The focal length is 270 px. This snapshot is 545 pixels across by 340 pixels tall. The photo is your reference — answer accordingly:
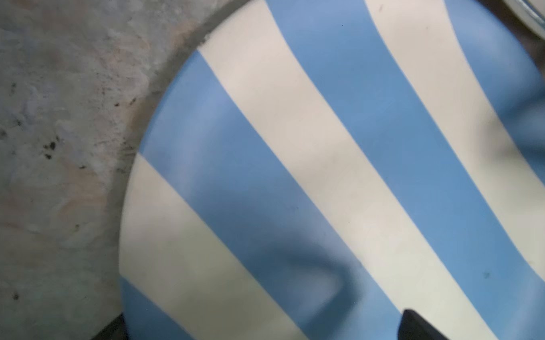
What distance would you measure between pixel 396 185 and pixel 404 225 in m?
0.016

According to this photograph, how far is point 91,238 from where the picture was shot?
94mm

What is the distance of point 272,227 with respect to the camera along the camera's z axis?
0.102 meters

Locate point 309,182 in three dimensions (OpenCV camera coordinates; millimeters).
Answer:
(14, 5, 105)

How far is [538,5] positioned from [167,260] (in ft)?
0.662

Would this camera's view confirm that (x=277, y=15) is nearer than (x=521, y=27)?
Yes

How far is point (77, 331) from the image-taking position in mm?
94

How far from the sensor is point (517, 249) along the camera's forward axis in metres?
0.130

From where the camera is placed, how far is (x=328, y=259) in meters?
0.108

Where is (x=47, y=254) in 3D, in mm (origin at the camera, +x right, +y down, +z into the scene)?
(-77, 27, 91)

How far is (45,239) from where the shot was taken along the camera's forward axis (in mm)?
90

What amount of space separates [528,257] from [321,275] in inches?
4.18

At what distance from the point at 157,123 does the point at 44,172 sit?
4.2 centimetres

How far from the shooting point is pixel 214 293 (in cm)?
9.7

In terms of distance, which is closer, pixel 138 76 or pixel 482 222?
pixel 138 76

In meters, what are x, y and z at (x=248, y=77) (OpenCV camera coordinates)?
(-0.009, -0.031, 0.096)

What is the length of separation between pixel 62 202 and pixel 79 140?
0.021 metres

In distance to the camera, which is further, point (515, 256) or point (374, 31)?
point (515, 256)

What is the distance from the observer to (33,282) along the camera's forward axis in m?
0.090

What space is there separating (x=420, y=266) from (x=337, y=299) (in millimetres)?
40

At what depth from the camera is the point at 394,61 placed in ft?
0.363
